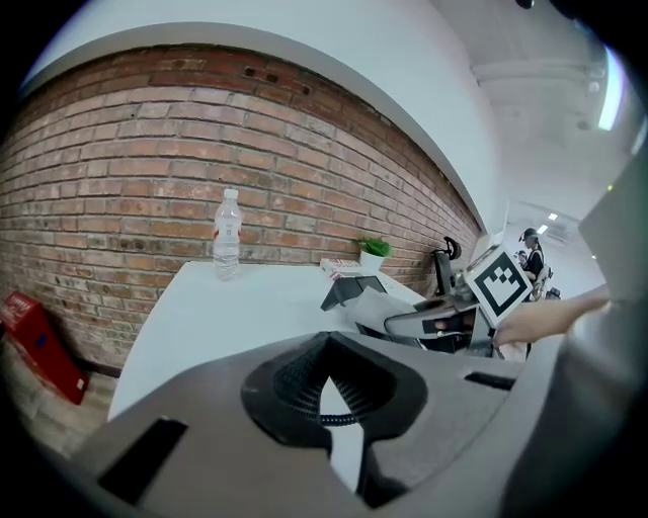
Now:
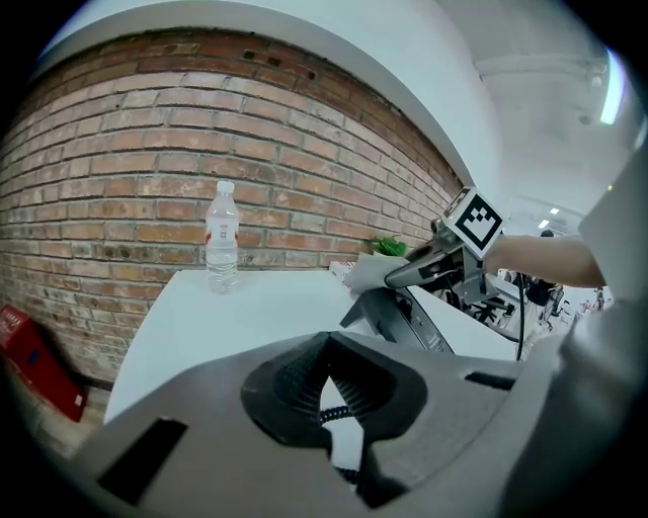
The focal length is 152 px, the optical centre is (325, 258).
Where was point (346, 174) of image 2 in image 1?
[336, 181]
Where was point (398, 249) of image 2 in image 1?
[382, 249]
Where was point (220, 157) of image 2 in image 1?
[225, 166]
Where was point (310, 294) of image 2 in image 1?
[299, 285]
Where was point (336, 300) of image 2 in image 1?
[322, 290]
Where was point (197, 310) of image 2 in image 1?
[205, 292]
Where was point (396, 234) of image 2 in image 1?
[383, 235]
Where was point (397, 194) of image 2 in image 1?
[385, 198]
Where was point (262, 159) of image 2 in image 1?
[262, 168]
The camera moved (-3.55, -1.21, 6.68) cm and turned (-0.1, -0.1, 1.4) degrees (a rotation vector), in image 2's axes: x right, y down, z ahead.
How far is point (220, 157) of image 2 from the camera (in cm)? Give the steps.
Same point in image 1: (225, 166)
Lens distortion: too large to triangulate
Depth: about 29.3 cm
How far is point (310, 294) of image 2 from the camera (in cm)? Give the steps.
Same point in image 1: (299, 285)
Lens distortion: small
Corrected for the turn = (299, 285) rotated by (0.1, 0.1, -1.4) degrees = (300, 285)
Parallax in x = 300 - 310 = -10 px
Pixels from centre = 300 - 325 = -25 px
Depth = (focal length * move right - pixels from centre * move ahead) / parallax = (152 * (-3.55) - (-25) * 6.68) / (-10) = (-539.6 - (-167)) / (-10) = -372.6 / (-10) = 37.3 cm
